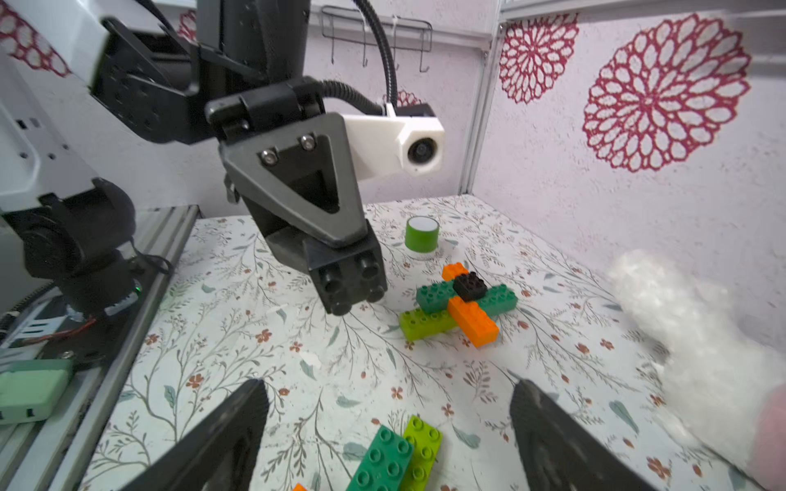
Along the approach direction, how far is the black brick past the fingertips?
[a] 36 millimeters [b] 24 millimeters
[a]
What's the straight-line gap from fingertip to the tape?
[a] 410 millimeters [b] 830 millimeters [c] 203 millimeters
[a]
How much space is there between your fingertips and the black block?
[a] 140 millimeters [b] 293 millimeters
[b]
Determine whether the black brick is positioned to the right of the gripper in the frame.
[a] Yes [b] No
[b]
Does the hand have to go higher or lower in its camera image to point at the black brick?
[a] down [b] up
[b]
